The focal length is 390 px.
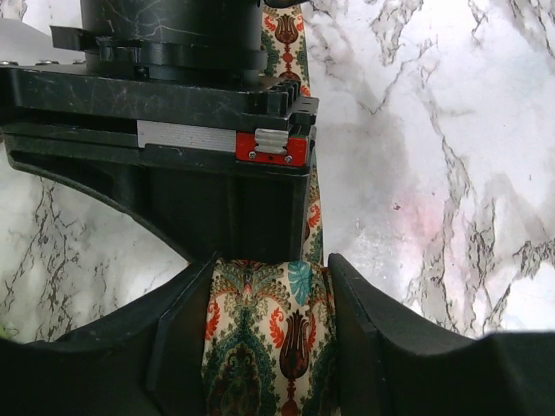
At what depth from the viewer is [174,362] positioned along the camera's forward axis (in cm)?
8.3

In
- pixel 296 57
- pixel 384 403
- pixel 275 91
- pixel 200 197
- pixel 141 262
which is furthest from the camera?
pixel 296 57

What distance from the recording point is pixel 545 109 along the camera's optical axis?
0.21m

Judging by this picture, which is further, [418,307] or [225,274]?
[418,307]

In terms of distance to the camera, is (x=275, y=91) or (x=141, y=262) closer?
(x=275, y=91)

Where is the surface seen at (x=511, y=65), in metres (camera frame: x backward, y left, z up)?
(-0.220, -0.134, 0.082)

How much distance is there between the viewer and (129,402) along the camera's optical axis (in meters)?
0.06

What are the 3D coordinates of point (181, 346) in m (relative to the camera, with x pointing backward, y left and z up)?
(-0.088, 0.022, -0.031)

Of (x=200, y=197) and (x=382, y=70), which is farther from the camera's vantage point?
(x=382, y=70)

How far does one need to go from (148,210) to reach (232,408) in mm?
70

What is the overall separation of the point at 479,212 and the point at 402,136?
0.181 feet

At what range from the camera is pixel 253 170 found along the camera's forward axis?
0.360ft

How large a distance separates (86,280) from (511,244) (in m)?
0.20

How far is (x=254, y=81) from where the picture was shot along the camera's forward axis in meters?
0.12

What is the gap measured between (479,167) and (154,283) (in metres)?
0.17

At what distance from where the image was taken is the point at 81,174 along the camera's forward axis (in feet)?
0.43

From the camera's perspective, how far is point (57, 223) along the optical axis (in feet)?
0.60

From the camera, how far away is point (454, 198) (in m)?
0.20

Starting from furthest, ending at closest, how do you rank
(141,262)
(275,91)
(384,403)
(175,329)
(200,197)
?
(141,262) → (200,197) → (275,91) → (175,329) → (384,403)

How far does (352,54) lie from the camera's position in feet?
0.70

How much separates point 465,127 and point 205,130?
158mm

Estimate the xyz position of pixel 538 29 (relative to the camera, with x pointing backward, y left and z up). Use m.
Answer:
(-0.228, -0.156, 0.106)

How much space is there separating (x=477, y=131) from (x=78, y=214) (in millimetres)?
206
